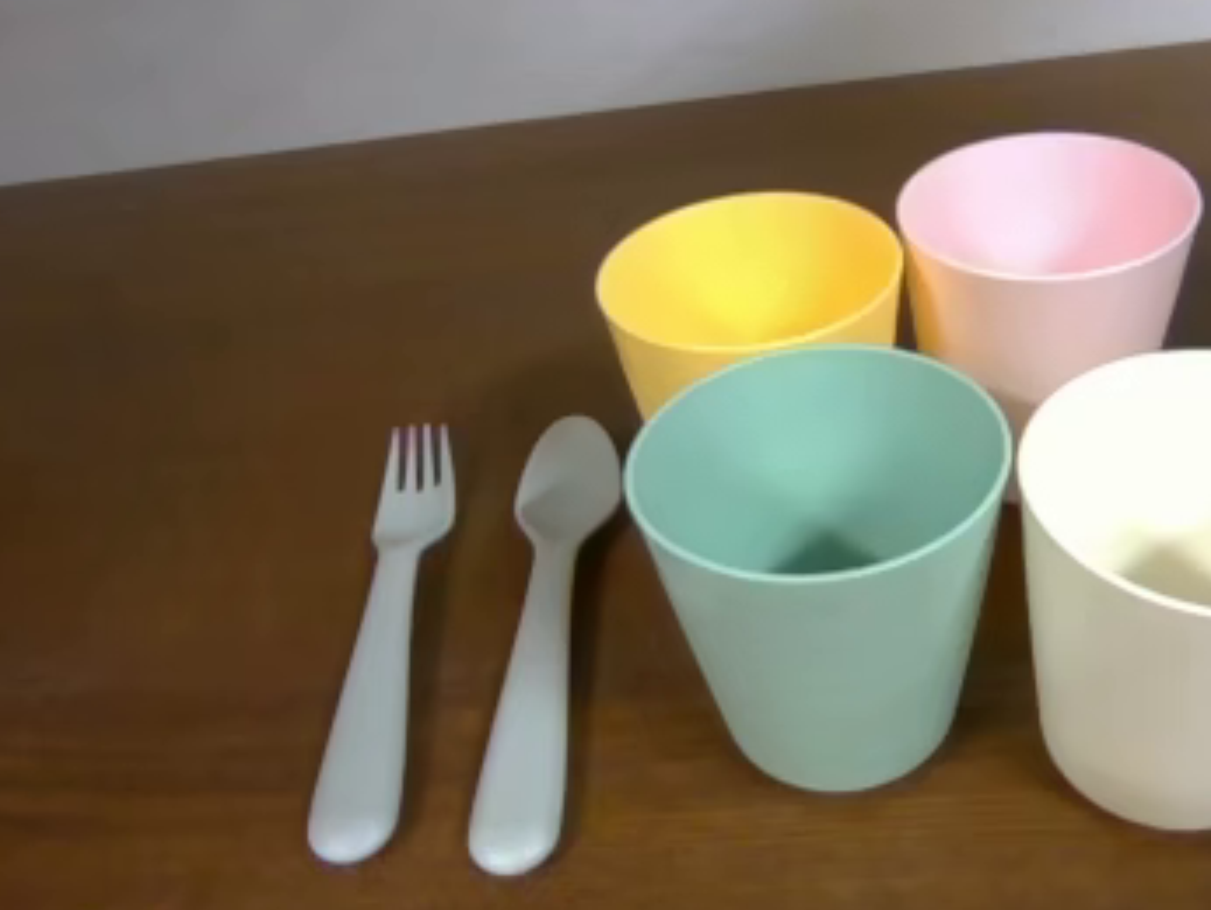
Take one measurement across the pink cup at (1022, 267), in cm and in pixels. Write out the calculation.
Actual span: about 8.0 cm
Edges: (919, 332), (1180, 169)
Span in pixels = sqrt((1180 - 919)^2 + (332 - 169)^2) = 308 px
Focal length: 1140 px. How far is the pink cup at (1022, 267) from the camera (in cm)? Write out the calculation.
Distance from the camera = focal length * actual span / span in pixels = 1140 * 8.0 / 308 = 29.6 cm
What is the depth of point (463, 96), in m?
0.58
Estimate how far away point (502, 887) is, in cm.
26.6
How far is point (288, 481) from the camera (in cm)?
38.9
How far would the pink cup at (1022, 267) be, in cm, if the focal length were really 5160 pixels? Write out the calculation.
Distance from the camera = focal length * actual span / span in pixels = 5160 * 8.0 / 308 = 134.0 cm
